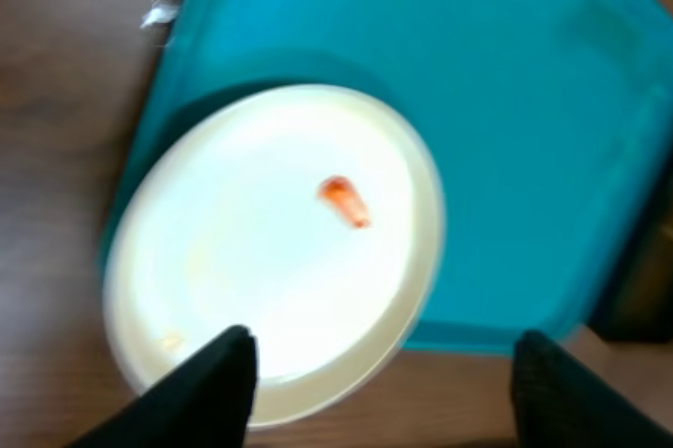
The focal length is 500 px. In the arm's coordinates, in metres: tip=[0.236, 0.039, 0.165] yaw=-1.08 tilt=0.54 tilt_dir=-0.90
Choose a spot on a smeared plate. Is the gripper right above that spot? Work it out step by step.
Smeared plate: pixel (277, 243)
Spot straight below the gripper: (203, 140)
Offset right in the image ≈ 0.032 m
Offset up in the image ≈ -0.063 m
Image right, in the arm's axes = (cos(yaw), sin(yaw)) = (cos(-1.08), sin(-1.08)) = (0.471, -0.882)
Image up, in the arm's axes = (-sin(yaw), cos(yaw)) = (0.882, 0.471)
Move = offset right × image right + offset up × image up = 0.032 × (0.471, -0.882) + (-0.063) × (0.882, 0.471) = (-0.040, -0.058) m
Target = tip + move = (0.236, 0.039) + (-0.040, -0.058) = (0.196, -0.019) m
Length of the move = √((-0.040)² + (-0.058)²) = 0.070 m
Lined up (within 0.02 m)? 0.070 ≥ 0.02, so no
